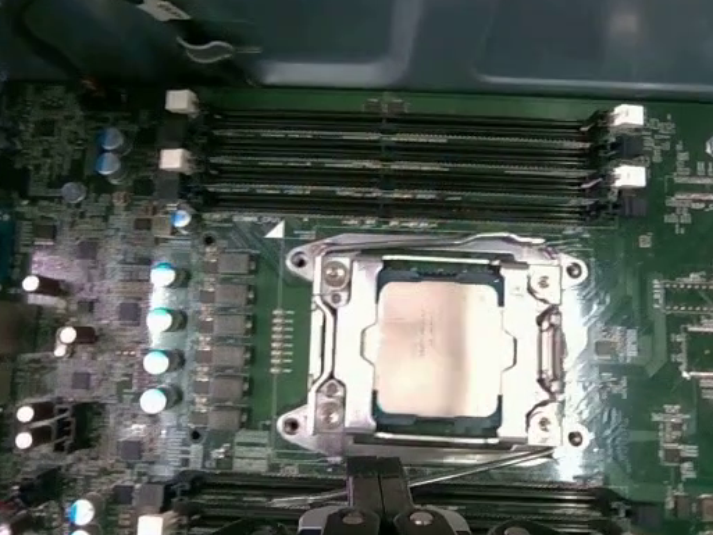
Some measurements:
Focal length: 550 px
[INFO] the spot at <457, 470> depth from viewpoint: 7 in
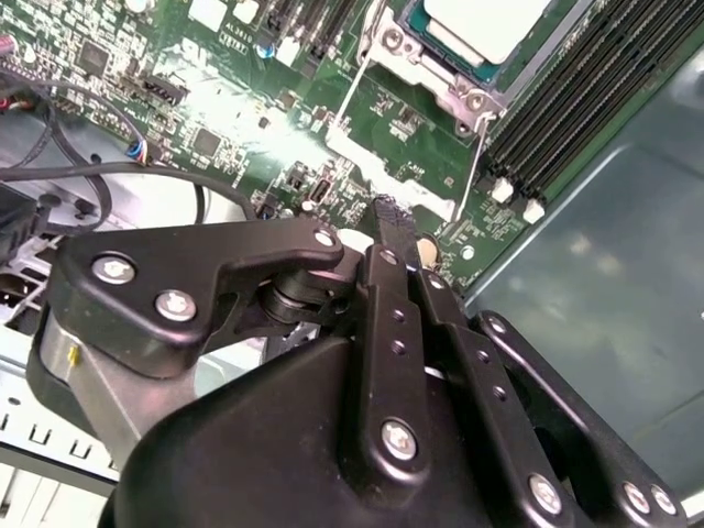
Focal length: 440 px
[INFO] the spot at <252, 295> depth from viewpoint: 4 in
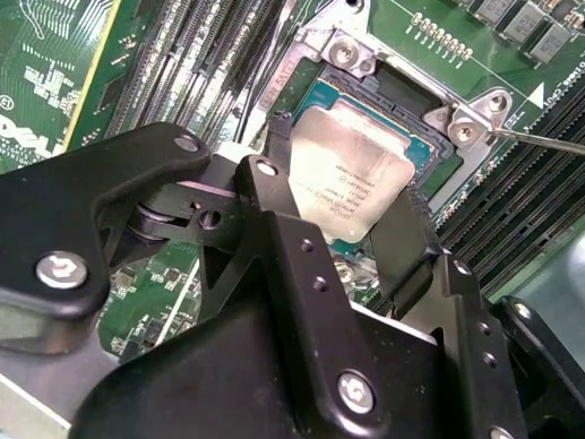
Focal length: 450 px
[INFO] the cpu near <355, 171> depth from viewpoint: 6 in
